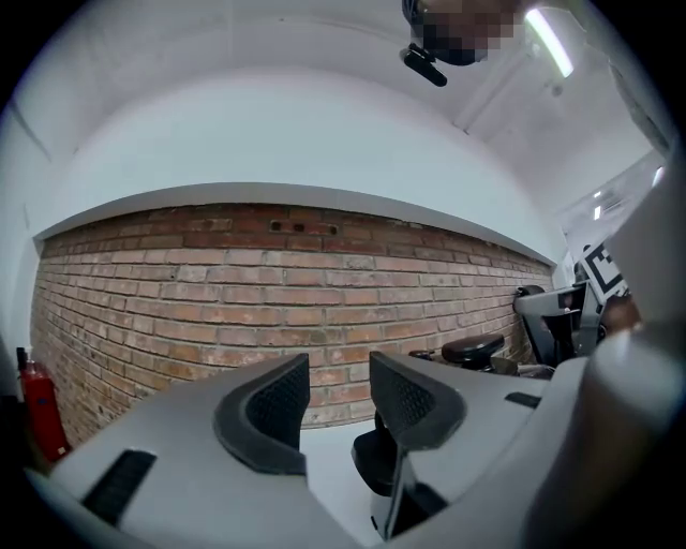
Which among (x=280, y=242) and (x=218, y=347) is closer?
(x=218, y=347)

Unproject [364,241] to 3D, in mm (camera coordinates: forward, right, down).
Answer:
(564, 87, -111)

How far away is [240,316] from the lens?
402 mm

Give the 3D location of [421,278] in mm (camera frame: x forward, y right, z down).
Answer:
(578, 309, 20)

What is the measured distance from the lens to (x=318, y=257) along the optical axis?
50.7 centimetres

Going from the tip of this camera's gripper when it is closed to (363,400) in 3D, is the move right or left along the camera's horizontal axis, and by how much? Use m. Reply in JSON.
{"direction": "right", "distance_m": 0.061}

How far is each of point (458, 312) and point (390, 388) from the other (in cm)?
69.6

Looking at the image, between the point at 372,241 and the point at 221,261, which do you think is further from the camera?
the point at 372,241

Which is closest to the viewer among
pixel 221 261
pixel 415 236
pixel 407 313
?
pixel 221 261

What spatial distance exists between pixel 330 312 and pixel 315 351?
11.7cm

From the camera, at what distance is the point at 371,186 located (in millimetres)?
466

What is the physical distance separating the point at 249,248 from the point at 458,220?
79.0cm

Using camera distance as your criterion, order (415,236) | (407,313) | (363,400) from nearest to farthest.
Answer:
1. (363,400)
2. (407,313)
3. (415,236)

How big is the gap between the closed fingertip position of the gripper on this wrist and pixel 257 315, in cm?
39.1

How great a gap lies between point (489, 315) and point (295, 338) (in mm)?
897

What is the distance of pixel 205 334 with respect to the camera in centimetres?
36.2

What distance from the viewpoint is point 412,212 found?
544 mm

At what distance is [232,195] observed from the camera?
41.2cm

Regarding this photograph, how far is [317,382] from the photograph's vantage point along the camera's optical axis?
1.292 feet

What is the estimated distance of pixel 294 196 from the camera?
45.5 centimetres

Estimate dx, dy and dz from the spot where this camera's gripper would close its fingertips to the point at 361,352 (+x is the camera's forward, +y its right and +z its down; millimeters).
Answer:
(337, 55, 180)

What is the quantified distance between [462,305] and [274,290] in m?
0.737

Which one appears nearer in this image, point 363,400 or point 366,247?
point 363,400

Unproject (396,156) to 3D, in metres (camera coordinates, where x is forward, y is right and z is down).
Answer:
(0.558, 0.227, -0.477)

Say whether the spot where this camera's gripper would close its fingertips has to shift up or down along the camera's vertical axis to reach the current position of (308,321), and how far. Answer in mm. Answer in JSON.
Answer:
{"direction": "down", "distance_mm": 82}

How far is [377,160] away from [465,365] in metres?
0.642

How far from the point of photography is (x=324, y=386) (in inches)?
15.50
